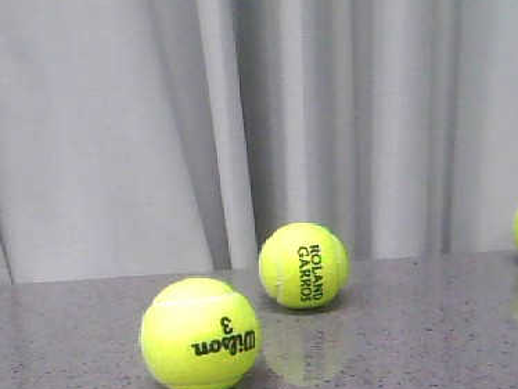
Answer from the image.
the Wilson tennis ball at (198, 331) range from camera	36 cm
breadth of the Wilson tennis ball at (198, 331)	6 cm
